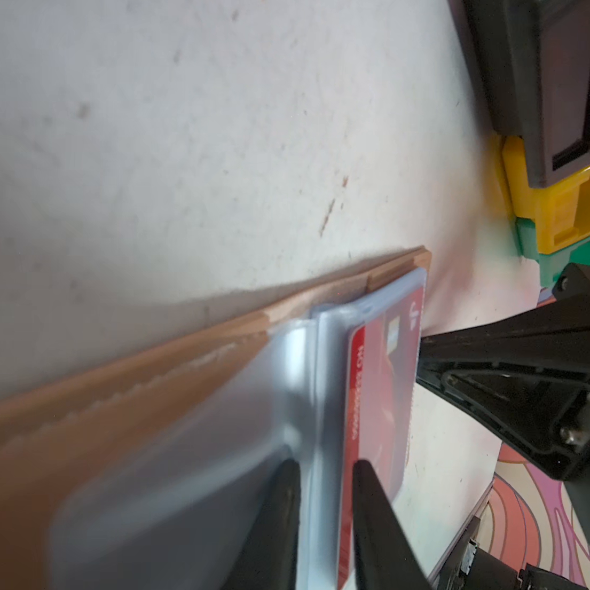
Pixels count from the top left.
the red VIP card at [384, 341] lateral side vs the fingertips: right
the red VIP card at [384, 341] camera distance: 11.1 cm
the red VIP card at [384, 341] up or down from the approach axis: up
